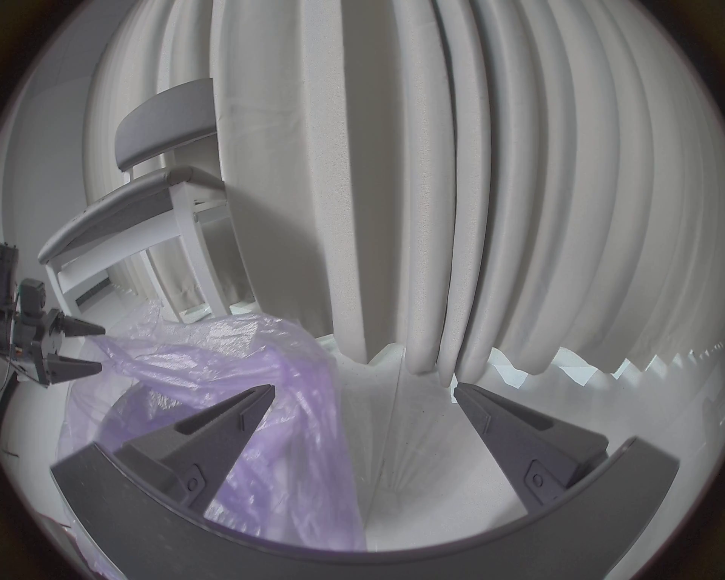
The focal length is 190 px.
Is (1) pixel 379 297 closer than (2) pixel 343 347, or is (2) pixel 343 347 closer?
(1) pixel 379 297

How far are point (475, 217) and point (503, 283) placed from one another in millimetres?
97

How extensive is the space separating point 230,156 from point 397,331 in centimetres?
47.9

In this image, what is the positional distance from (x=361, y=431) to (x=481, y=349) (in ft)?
0.823

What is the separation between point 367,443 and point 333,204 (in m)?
0.390

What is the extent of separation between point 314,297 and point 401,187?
0.943ft

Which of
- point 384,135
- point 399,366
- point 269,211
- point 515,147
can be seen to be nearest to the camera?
point 515,147

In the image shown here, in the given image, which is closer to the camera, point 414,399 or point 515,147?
point 515,147

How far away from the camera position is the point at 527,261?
0.275 m

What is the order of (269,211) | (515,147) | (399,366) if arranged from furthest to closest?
(399,366)
(269,211)
(515,147)

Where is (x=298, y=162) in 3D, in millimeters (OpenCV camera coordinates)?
(-112, -226, 299)

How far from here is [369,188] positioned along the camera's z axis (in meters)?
0.256

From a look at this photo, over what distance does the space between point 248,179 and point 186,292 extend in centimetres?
64.2

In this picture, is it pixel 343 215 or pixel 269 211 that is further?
pixel 269 211

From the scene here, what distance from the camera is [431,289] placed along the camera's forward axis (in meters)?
0.272

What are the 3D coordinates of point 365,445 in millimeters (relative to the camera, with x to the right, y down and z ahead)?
(6, 264, 281)

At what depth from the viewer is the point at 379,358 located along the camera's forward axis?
17.55 inches

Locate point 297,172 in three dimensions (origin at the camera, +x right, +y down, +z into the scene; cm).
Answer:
(-11.5, -21.1, 30.7)

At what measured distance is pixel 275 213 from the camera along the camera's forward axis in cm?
32.9

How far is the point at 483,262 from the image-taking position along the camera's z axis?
22.8 centimetres

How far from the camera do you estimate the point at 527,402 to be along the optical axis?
0.286m

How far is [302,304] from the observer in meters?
0.433

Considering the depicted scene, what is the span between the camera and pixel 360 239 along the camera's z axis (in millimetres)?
275
